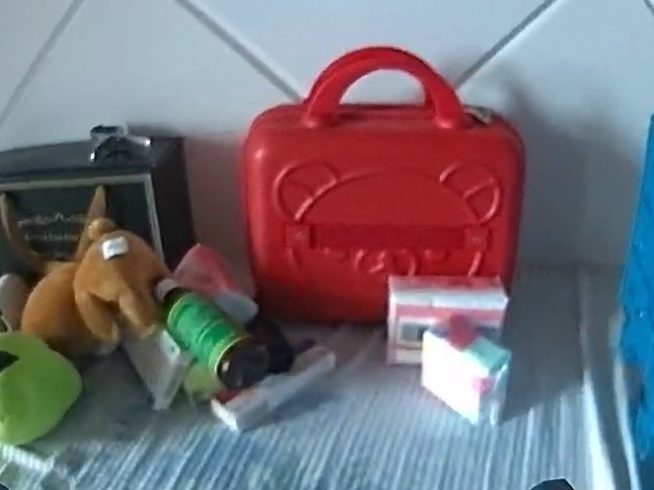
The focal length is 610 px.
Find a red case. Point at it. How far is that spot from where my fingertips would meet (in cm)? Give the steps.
Where the fingertips would meet: at (276, 472), depth ~ 12.9 cm
Red case: at (356, 195), depth ~ 55.4 cm
Ahead = object depth - fingertip depth = 55.4 - 12.9 = 42.5 cm
Right of the fingertips ~ 7.8 cm
Down from the fingertips ~ -13.8 cm
Straight-line distance = sqrt(ahead**2 + right**2 + down**2) = sqrt(42.5**2 + 7.8**2 + (-13.8)**2) = 45.4 cm
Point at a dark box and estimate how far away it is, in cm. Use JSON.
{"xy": [48, 185], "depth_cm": 65.4}
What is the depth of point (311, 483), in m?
0.474
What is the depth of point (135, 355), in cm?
59.3
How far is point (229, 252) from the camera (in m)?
0.798
